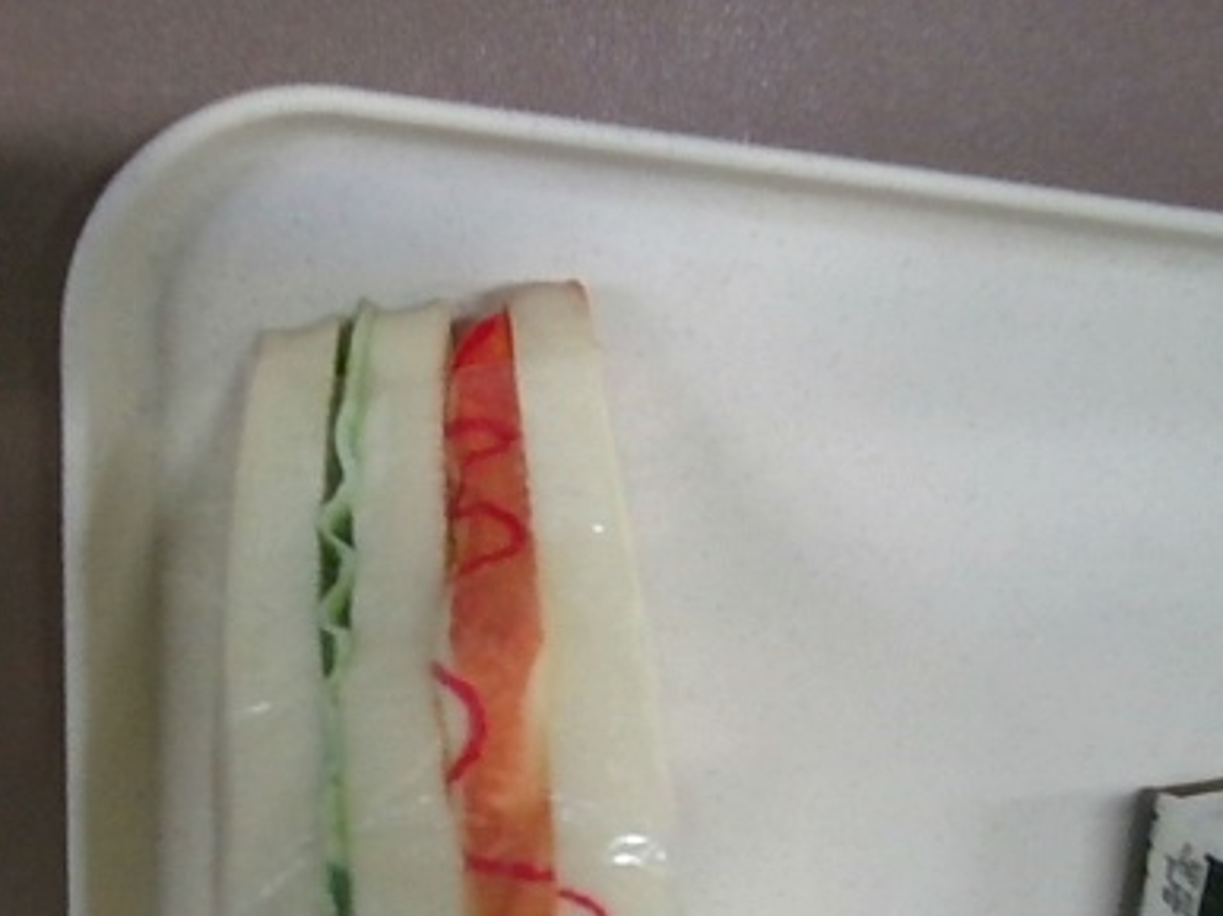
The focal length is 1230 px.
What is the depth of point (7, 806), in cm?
19.6
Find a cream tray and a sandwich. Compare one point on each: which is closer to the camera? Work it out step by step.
Cream tray: at (914, 442), depth ~ 19.9 cm
Sandwich: at (400, 822), depth ~ 12.5 cm
Depths: 12.5 < 19.9
Closer to the camera: sandwich
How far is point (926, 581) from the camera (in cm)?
20.8
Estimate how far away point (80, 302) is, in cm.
16.8
